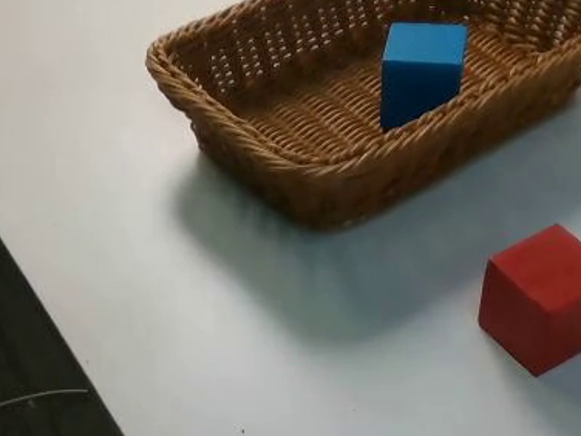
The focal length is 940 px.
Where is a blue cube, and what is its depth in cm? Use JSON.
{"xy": [421, 70], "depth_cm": 59.6}
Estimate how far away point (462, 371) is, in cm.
50.2
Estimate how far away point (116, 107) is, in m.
0.69
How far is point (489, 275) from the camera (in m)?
0.49
